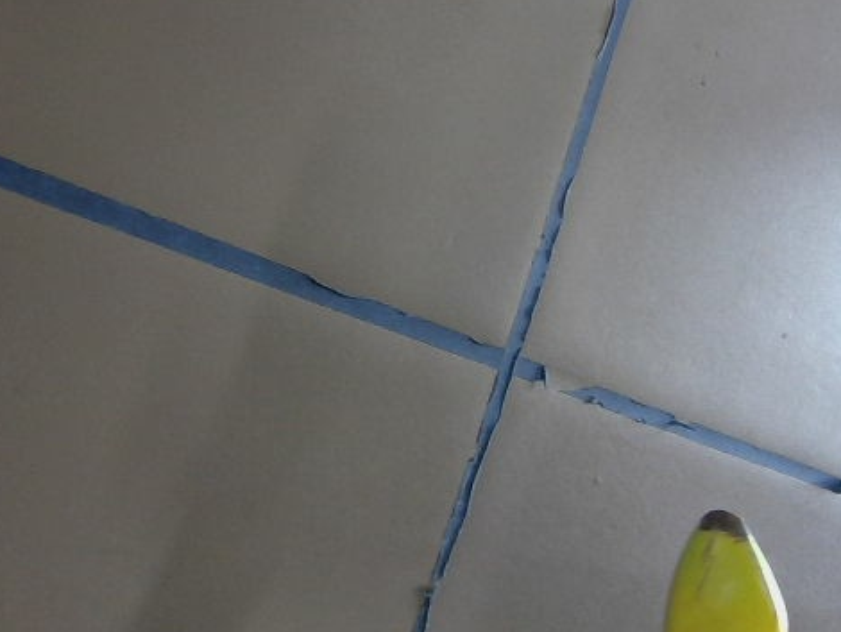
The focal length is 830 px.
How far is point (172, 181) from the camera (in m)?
0.310
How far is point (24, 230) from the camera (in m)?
0.283
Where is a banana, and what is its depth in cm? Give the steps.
Pixel: (727, 604)
Endpoints: (673, 579), (773, 579)
Size in pixels = 773 - 673 = 100 px
Physical size ≈ 3.1 cm
Depth = focal length · physical size / size in pixels = 830 · 3.1 / 100 = 25.7 cm
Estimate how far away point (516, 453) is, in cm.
40.4
